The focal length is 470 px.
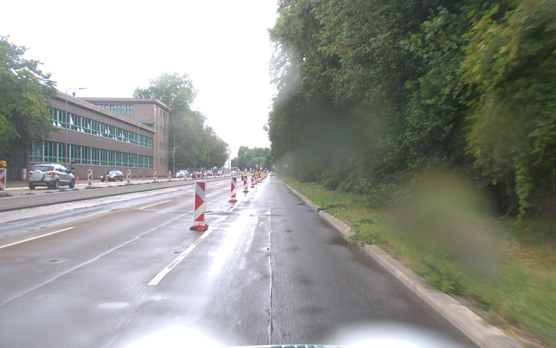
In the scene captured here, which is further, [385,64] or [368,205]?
[368,205]

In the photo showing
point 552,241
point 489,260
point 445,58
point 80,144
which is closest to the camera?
point 489,260

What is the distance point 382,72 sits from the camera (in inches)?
633

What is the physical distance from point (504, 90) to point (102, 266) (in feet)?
23.3

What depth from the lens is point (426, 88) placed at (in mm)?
13738

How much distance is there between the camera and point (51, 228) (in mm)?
11946

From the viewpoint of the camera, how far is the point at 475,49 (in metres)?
8.60

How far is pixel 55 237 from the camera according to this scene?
10348 millimetres

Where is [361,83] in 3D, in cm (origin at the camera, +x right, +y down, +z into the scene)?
(257, -272, 1529)

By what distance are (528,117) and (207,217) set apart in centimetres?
806

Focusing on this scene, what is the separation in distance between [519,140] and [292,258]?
4.32 meters

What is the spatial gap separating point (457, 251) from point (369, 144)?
7.17m

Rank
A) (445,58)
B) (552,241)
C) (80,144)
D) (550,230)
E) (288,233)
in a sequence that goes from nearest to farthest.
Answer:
(552,241), (550,230), (288,233), (445,58), (80,144)

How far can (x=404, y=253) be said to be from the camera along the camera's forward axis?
7505mm

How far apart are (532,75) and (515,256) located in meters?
2.81

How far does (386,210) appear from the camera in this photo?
620 inches

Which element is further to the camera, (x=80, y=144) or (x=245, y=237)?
(x=80, y=144)

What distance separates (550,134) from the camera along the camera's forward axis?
23.9ft

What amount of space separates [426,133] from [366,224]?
3.45 m

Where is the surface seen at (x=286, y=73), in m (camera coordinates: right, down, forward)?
(0.51, -11.99, 60.37)

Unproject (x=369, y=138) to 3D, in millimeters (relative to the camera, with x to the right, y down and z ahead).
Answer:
(2792, -1013, 15054)

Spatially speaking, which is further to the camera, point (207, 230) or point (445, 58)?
point (445, 58)

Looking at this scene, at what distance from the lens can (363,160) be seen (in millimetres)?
17454
